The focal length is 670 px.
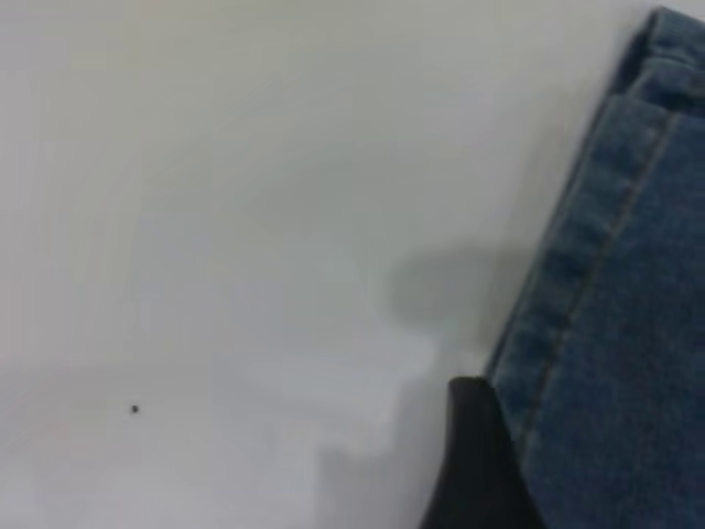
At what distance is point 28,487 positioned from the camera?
18.8 centimetres

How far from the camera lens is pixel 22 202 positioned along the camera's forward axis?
0.211 meters

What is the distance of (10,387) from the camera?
19.5cm

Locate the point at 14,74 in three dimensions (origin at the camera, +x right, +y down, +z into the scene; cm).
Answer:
(-11.1, -6.4, 21.9)

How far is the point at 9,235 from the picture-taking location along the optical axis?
208 millimetres

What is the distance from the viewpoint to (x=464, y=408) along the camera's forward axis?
11.3 centimetres

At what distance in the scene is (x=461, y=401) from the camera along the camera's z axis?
0.116 metres

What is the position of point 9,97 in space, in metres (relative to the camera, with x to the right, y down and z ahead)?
(-0.112, -0.056, 0.217)

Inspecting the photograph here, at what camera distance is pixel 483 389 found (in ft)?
0.394

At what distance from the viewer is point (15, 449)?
191mm

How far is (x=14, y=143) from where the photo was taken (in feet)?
0.698
